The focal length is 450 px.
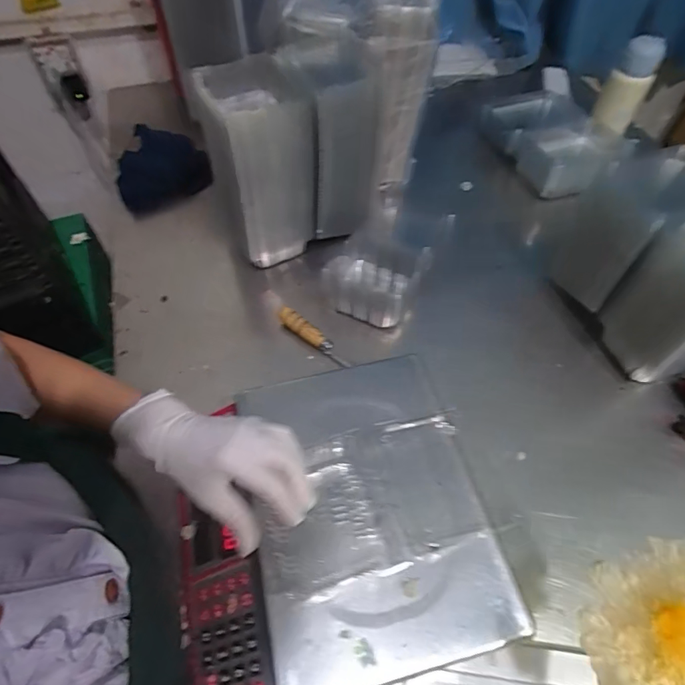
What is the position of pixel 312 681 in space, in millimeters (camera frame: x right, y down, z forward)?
(-24, 274, 365)

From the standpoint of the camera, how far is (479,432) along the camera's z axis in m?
0.594

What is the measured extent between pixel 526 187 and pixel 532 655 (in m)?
0.756

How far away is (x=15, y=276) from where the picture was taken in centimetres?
64.7

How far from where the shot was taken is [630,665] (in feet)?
0.974

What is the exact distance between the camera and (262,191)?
618mm

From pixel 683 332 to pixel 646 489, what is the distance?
0.645 ft

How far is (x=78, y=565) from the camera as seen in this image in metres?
0.262

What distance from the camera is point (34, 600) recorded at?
231mm

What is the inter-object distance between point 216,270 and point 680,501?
0.716 metres

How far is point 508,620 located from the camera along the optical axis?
1.269ft

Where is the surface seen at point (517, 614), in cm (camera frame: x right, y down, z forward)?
(15.1, 23.5, 39.0)

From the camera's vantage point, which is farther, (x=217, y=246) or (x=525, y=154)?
(x=525, y=154)

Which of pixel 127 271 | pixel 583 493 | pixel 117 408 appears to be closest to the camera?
pixel 117 408

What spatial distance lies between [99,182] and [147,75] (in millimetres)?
319

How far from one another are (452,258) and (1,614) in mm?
689

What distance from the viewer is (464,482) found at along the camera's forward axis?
0.460 meters

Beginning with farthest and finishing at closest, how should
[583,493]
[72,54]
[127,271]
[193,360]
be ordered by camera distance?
[72,54] > [127,271] > [193,360] > [583,493]

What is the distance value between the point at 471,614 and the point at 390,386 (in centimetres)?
23.0

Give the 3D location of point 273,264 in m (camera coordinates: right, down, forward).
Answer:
(-0.114, -0.128, 0.746)

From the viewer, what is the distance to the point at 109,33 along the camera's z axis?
37.90 inches

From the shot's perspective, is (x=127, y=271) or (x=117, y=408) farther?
(x=127, y=271)

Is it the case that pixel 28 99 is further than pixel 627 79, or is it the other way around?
pixel 28 99
